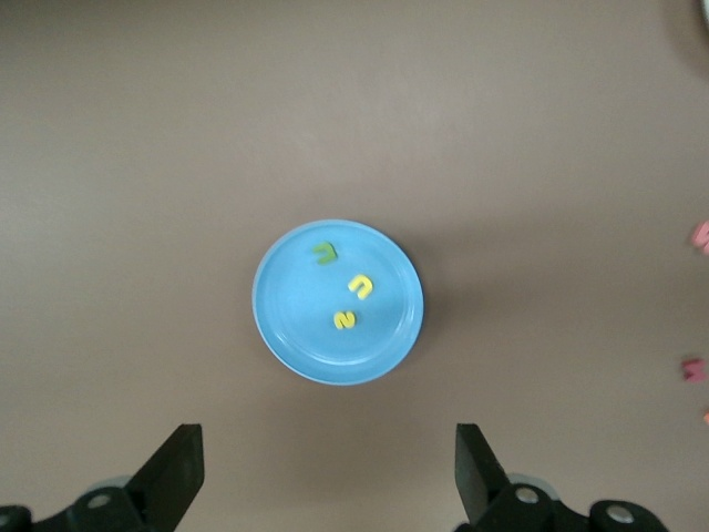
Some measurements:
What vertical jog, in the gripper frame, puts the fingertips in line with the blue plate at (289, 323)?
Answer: down by 32 mm
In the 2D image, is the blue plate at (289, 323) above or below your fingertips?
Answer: above
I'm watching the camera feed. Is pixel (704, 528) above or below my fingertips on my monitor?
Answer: below
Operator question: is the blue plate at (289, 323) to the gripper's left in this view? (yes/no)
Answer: yes
